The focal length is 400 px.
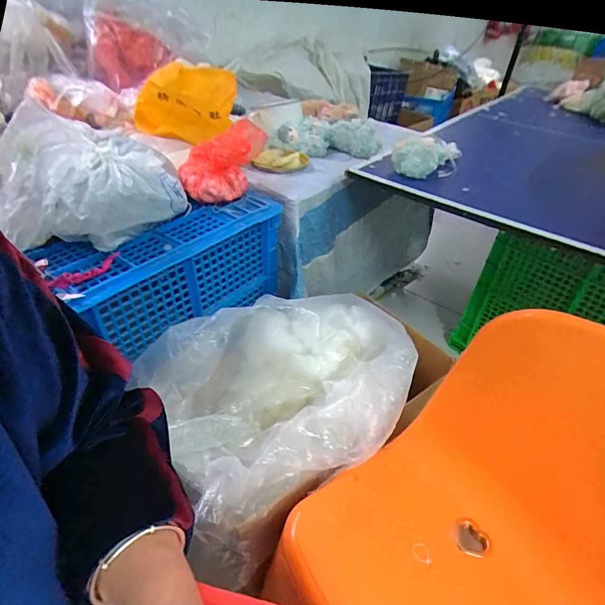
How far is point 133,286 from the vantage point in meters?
0.586

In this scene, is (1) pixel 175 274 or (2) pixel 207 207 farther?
(2) pixel 207 207

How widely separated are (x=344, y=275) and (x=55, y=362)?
2.815ft

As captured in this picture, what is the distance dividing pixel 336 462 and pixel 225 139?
22.92 inches

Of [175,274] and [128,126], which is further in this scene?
[128,126]

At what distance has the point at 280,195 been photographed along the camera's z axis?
0.801 m

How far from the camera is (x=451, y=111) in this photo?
2.278m

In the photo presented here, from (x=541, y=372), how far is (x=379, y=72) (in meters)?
1.321

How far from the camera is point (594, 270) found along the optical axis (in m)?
0.875

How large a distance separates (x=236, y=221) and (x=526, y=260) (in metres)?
0.728

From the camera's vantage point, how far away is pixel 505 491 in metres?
0.538

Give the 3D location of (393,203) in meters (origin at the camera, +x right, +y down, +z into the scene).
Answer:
(0.257, -0.281, 1.126)

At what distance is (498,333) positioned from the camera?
507mm

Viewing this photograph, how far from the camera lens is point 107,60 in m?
0.967

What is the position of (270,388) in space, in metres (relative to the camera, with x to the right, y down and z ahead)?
(-0.061, 0.161, 0.742)

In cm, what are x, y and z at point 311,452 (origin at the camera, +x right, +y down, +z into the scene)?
(1.2, 21.1, 56.0)

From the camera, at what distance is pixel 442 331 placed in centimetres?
127.5

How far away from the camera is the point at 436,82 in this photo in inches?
79.46

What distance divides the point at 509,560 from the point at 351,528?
0.202 metres

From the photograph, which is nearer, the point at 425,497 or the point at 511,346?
the point at 511,346

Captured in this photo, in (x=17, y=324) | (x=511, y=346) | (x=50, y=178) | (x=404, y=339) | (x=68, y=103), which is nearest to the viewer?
(x=17, y=324)

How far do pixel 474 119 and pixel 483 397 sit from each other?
916 millimetres

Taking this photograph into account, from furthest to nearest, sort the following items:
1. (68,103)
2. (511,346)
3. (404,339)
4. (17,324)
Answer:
(68,103) > (404,339) > (511,346) > (17,324)
